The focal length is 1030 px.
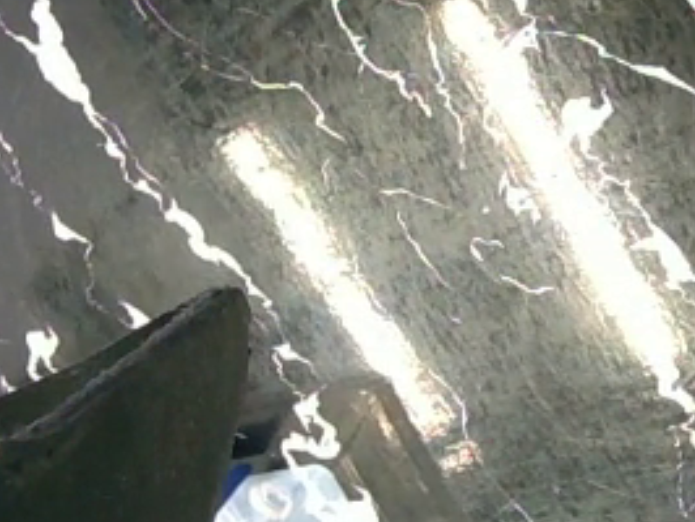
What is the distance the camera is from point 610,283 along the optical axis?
0.242 meters

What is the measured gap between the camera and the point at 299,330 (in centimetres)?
28.9

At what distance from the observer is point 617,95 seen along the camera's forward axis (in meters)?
0.216

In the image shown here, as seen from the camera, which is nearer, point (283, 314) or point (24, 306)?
point (283, 314)

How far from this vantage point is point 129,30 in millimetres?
261

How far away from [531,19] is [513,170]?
38 mm

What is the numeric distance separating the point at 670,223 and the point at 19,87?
17.3 centimetres

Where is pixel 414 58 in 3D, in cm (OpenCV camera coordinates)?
(1.5, -4.6, 23.3)

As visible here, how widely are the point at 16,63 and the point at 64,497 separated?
203 mm

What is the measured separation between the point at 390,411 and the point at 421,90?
98mm

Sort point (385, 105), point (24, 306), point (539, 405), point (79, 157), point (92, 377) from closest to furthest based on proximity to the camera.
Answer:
point (92, 377) < point (385, 105) < point (539, 405) < point (79, 157) < point (24, 306)

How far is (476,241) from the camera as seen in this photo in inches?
9.88

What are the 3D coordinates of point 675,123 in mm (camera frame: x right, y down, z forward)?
(71, -30, 214)

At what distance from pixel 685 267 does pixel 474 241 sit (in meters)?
0.052

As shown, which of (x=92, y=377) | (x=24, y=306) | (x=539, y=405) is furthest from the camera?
(x=24, y=306)

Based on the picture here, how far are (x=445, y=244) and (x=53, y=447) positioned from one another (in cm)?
16.6

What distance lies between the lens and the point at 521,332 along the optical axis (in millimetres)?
260

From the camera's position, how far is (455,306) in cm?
26.4

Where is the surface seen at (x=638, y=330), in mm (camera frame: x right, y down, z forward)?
(71, 17, 245)

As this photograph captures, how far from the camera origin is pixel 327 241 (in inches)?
10.62

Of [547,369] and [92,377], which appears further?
[547,369]

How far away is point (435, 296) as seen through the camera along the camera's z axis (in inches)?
10.43

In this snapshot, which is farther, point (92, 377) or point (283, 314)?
point (283, 314)
